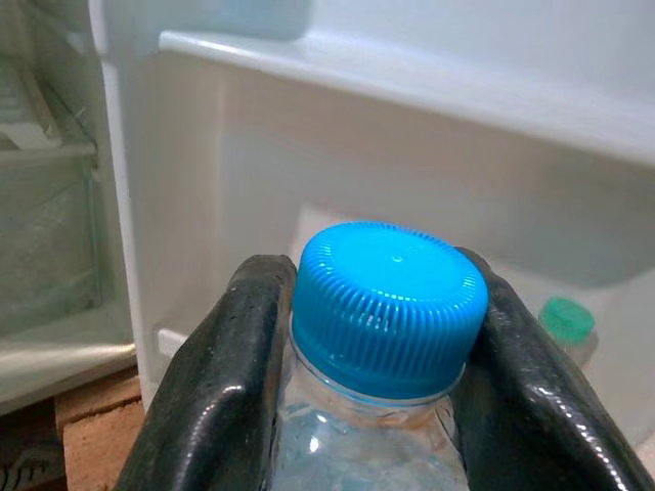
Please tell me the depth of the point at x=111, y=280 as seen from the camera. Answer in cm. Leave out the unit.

51.1

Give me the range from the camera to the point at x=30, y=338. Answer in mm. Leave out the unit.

476

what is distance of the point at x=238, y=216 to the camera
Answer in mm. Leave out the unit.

325

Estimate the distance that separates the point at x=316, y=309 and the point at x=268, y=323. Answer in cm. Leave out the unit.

0.8

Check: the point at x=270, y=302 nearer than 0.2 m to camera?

Yes.

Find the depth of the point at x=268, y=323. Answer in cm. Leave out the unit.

6.6

